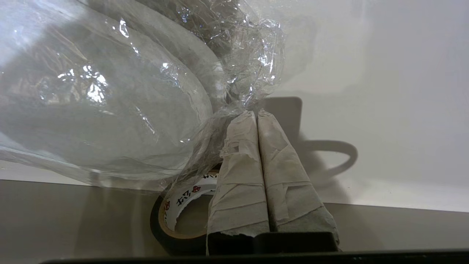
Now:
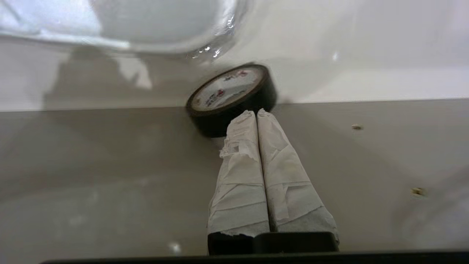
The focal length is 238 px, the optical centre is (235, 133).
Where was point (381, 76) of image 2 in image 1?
[364, 186]
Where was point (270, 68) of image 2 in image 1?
hidden
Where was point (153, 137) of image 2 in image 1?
[114, 240]
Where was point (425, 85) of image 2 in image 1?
[408, 199]
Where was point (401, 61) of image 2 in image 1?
[385, 176]
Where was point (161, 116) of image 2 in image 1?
[129, 206]
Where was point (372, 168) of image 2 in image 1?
out of view
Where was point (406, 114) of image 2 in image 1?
[385, 233]
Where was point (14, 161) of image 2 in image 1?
out of view
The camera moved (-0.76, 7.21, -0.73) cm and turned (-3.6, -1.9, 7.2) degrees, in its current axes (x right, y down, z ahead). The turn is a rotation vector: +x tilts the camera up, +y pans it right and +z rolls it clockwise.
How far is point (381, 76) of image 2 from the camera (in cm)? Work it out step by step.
In image 1: (364, 186)
Lens distortion: small
Without the rotation = (364, 186) rotated by (3.6, 1.9, -7.2) degrees = (378, 154)
Shift in y = 154 − 76 = 78 px
Pixels from centre = 154 − 133 = 21 px
Depth = (focal length × move down − pixels from centre × move ahead) ÷ shift = (238 × 7.21 − 21 × (-0.73)) ÷ 78 = (1715.98 − (-15.33)) ÷ 78 = 1731.31 ÷ 78 = 22.2 cm
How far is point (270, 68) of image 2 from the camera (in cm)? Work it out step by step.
In image 1: hidden, so can't triangulate
Depth by eye ≈ 20.8 cm
